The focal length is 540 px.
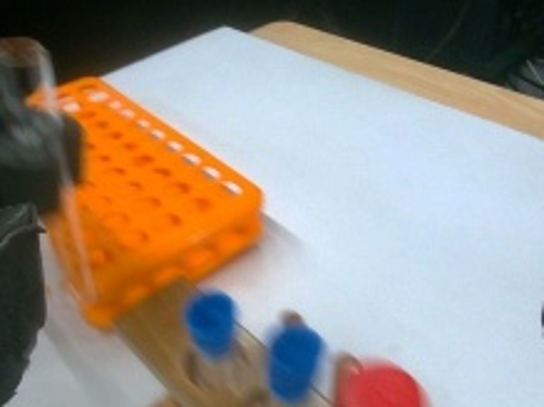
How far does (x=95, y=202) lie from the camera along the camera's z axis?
0.333m

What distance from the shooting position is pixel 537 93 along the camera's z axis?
5.677ft

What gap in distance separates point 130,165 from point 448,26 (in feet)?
4.608

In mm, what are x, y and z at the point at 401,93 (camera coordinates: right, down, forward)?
(120, -104, 513)

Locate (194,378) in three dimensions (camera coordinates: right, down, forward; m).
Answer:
(-0.027, 0.061, 0.188)

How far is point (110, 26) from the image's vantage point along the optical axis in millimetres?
1180

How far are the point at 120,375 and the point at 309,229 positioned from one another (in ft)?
0.512

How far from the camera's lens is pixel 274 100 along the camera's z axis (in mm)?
517

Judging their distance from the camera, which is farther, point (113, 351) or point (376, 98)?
point (376, 98)

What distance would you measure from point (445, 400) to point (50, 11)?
1060 millimetres

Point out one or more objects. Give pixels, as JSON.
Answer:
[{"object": "held tube", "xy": [28, 70]}]

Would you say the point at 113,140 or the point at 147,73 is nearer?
the point at 113,140

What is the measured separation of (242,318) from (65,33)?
3.209ft

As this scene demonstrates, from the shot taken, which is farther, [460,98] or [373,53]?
[373,53]

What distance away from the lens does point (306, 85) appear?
53.7cm

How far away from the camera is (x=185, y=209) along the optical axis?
323mm

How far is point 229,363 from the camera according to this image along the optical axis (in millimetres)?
175

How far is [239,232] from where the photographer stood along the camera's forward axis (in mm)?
333
